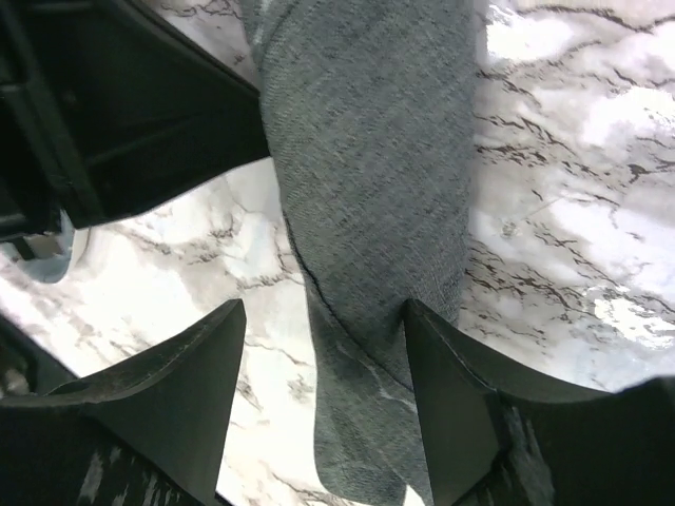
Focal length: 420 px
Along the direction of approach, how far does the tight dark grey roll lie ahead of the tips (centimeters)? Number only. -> 3.9
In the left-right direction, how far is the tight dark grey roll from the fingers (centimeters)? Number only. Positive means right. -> +1.4
